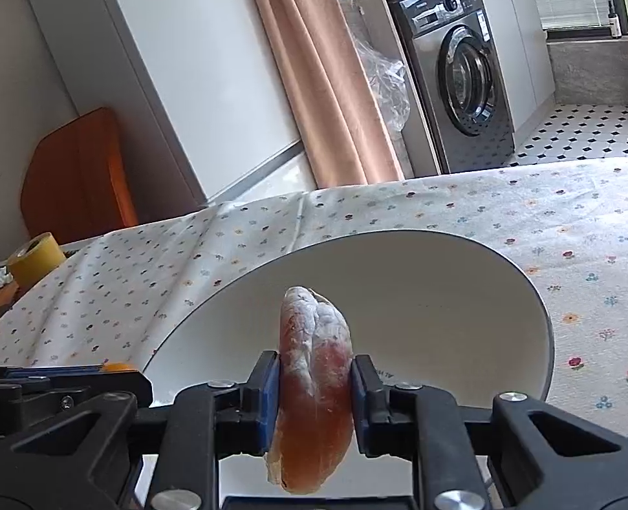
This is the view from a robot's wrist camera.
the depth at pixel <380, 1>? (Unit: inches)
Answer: roughly 53.7 inches
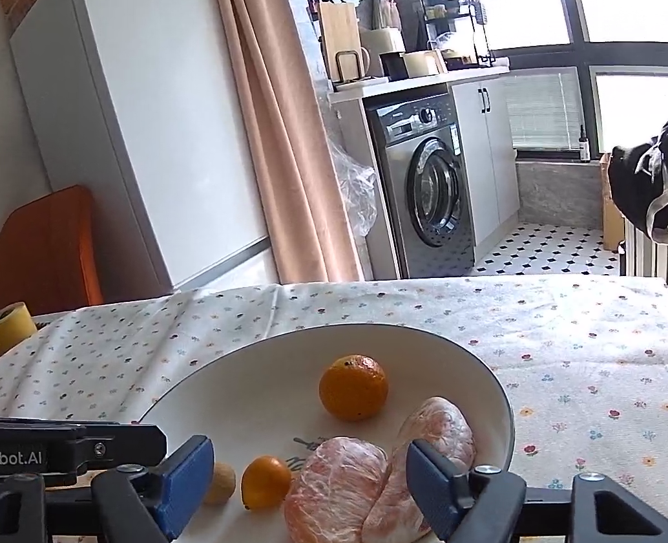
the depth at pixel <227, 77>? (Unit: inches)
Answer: roughly 44.9 inches
